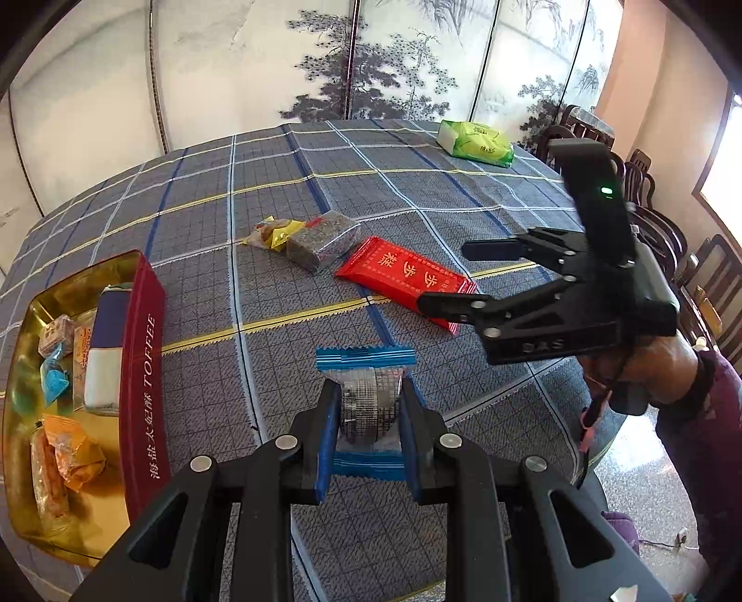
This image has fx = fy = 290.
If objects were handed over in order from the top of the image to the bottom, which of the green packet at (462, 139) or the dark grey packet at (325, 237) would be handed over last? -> the dark grey packet
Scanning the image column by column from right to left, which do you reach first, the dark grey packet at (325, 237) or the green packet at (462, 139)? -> the green packet
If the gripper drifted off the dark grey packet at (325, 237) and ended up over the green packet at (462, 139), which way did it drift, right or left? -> right
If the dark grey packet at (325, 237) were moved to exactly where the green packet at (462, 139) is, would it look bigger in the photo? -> no
